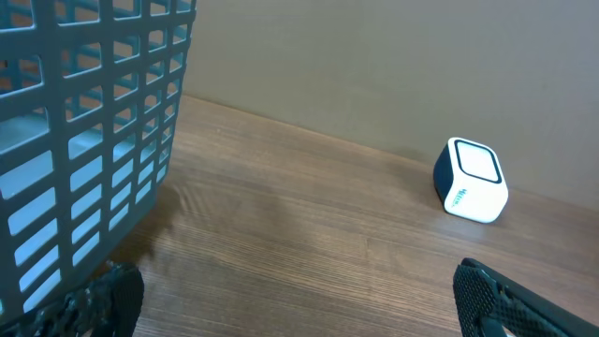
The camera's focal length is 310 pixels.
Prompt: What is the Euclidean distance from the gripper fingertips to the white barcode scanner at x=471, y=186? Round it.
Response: 44 cm

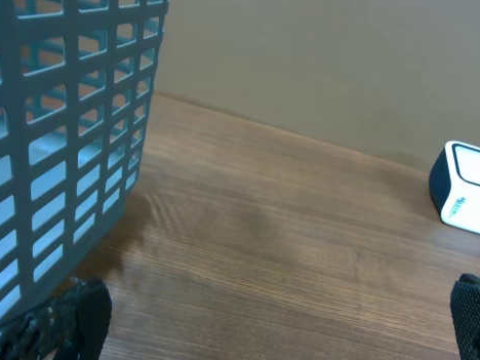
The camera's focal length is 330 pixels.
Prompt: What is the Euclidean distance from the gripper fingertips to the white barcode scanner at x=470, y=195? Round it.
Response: 44 cm

